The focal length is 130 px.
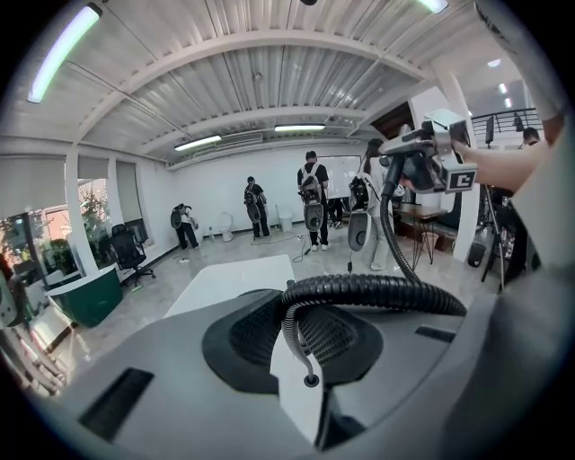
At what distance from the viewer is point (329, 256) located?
2147mm

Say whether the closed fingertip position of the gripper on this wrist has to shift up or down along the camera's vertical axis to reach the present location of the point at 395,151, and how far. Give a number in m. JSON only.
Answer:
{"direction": "up", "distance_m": 0.201}

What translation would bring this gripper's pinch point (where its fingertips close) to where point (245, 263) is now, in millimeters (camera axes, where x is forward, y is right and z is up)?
(980, -359, -266)

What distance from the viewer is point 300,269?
6.312 feet

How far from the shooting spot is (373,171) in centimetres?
124.1

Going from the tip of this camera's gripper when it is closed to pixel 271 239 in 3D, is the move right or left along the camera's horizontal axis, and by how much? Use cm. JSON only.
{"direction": "left", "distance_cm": 39.9}

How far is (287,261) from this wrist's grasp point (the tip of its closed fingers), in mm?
948

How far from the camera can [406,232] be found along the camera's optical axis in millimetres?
2226

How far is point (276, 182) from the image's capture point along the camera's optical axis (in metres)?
4.112

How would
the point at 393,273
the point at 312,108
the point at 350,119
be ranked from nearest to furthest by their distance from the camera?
the point at 393,273 < the point at 312,108 < the point at 350,119

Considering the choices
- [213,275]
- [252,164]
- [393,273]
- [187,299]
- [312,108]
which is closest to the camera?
[187,299]

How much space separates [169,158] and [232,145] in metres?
2.119

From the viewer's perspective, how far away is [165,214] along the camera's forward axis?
3187mm

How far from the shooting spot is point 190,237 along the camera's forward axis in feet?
10.929

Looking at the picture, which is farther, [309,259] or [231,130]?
[231,130]

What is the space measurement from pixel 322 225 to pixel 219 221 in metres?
3.016

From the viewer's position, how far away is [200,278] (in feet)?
3.006

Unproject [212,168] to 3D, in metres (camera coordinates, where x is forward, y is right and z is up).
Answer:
(3.745, -2.340, 1.791)

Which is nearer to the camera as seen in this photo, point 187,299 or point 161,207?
point 187,299

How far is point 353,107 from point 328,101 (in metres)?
0.715

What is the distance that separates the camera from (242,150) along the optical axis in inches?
137.14

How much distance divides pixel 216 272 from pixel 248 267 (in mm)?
285

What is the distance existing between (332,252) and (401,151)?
7.336 feet

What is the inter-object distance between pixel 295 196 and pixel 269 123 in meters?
2.231

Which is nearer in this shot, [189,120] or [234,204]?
[189,120]

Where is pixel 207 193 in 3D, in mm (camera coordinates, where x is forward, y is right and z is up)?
(3880, -2545, 1018)

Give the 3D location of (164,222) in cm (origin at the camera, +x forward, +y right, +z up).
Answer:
(312.3, -352.2, 9.5)
